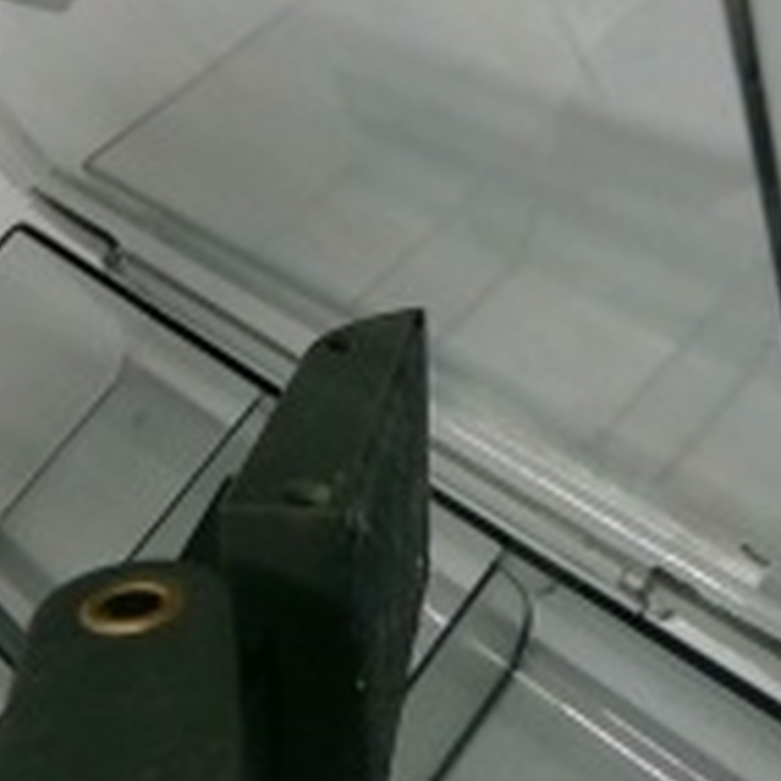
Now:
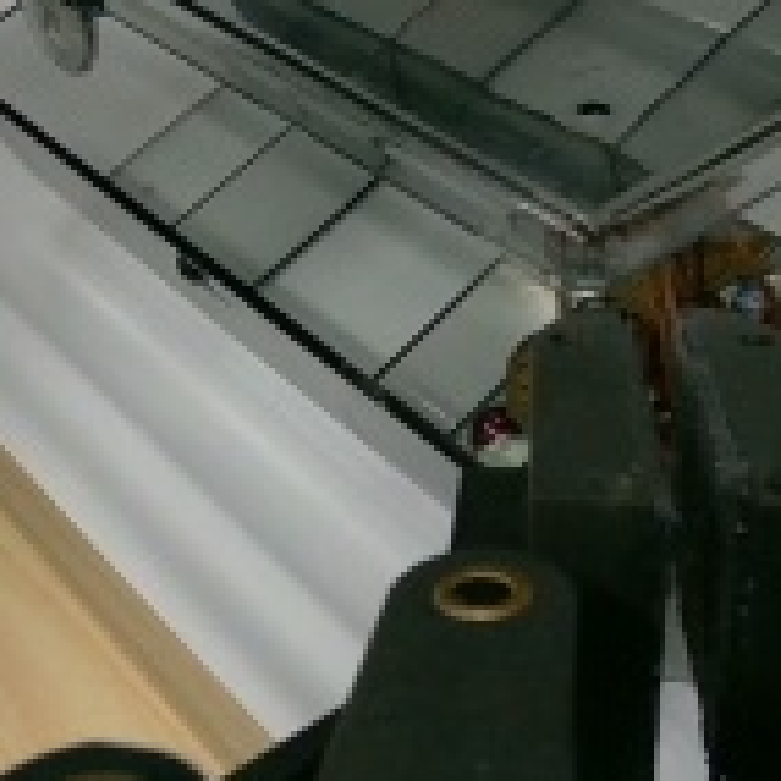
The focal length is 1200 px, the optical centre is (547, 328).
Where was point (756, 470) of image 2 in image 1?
on the gripper
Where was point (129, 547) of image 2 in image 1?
out of view
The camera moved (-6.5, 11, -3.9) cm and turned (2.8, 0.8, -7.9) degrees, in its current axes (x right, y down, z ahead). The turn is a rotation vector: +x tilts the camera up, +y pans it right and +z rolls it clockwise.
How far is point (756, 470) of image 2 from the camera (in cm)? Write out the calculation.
Same point in image 1: it moves with the camera, so can't triangulate
Estimated depth: about 7.2 cm
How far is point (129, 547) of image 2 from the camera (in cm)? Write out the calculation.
Same point in image 1: out of view, so can't triangulate
Estimated depth: about 20.6 cm
